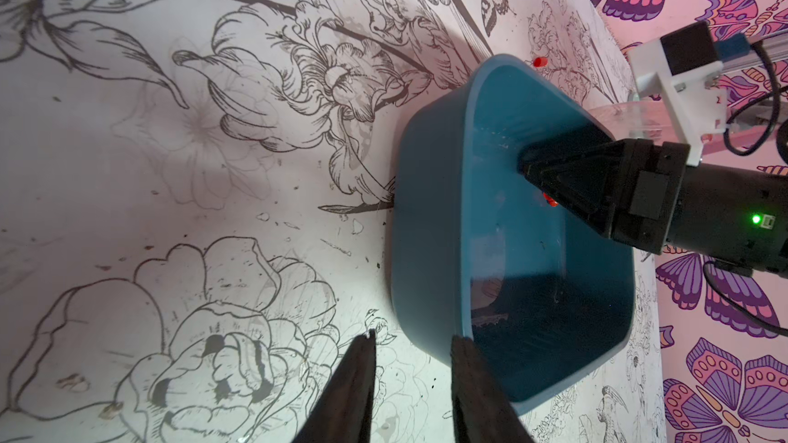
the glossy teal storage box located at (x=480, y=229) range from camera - 0.232 meters
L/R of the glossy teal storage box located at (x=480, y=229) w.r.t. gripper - right
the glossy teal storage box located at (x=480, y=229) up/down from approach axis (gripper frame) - down: 0.048 meters
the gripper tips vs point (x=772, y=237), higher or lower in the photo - lower
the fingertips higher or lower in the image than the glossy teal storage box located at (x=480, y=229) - lower
